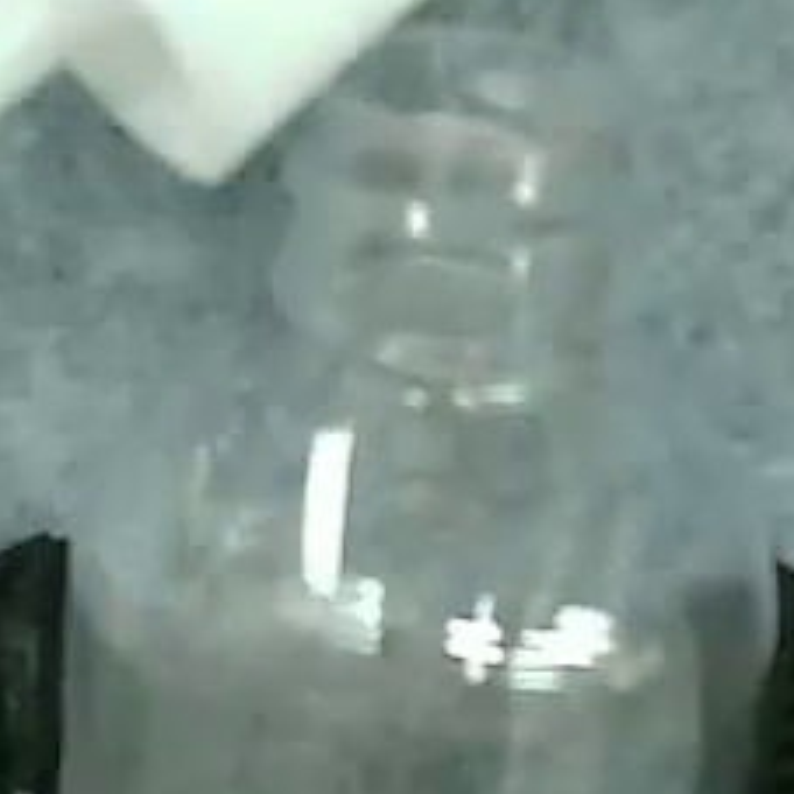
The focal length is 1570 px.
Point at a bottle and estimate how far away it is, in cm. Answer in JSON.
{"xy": [421, 645], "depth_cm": 10.3}
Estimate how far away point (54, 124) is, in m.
0.104
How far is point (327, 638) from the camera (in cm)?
10.4
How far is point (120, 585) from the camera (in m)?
0.109
